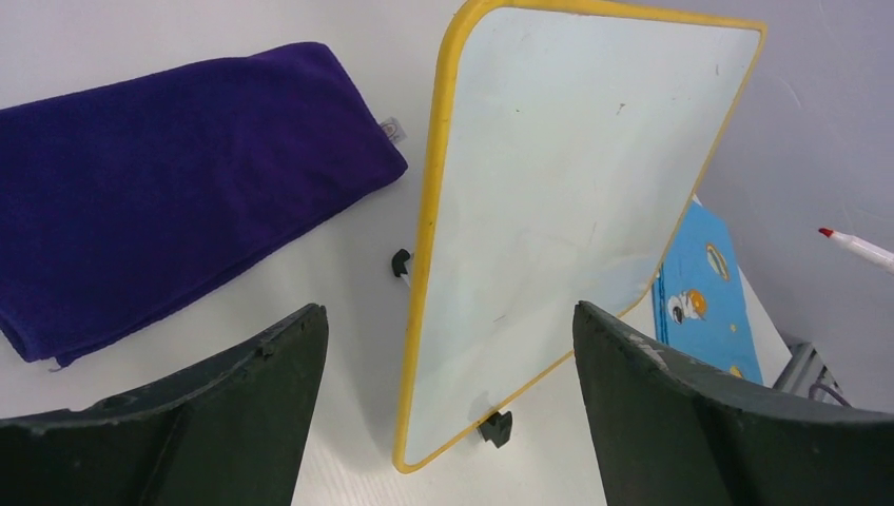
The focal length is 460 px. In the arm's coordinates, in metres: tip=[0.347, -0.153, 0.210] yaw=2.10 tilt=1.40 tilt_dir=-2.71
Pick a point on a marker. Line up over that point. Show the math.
Marker: pixel (852, 242)
Going straight down, the gripper lands at: (307, 407)
Gap right in the picture ≈ 0.207 m
Gap up in the picture ≈ 0.057 m
Picture right, in the arm's axes = (cos(yaw), sin(yaw)) = (cos(2.10), sin(2.10)) = (-0.505, 0.863)
Picture up, in the arm's axes = (-sin(yaw), cos(yaw)) = (-0.863, -0.505)
Move = gap right × picture right + gap up × picture up = 0.207 × (-0.505, 0.863) + 0.057 × (-0.863, -0.505) = (-0.154, 0.150) m
New position = tip + move = (0.347, -0.153) + (-0.154, 0.150) = (0.193, -0.003) m
Distance to move = √((-0.154)² + 0.150²) = 0.215 m
Lined up before the move (within 0.02 m)? 0.215 ≥ 0.02, so no
